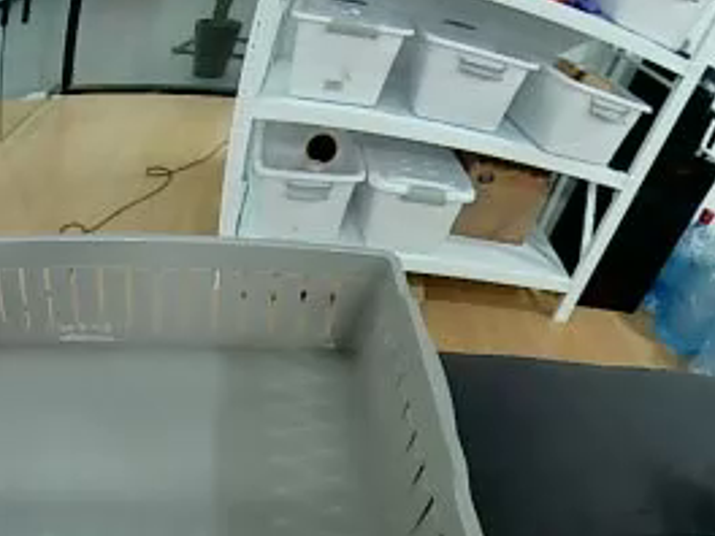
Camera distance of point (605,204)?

About 1.814 meters

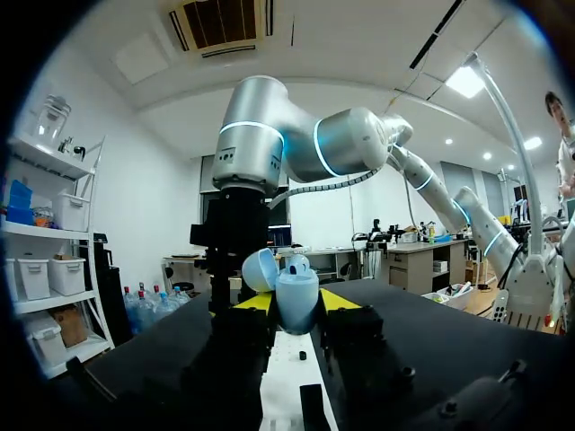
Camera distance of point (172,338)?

About 0.252 meters

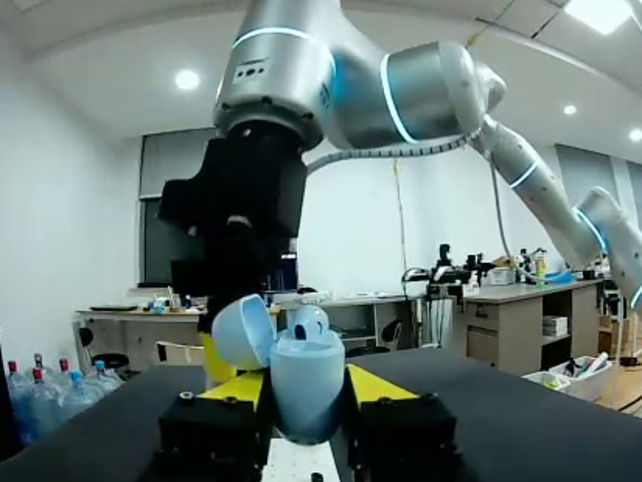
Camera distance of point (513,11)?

About 1.511 meters

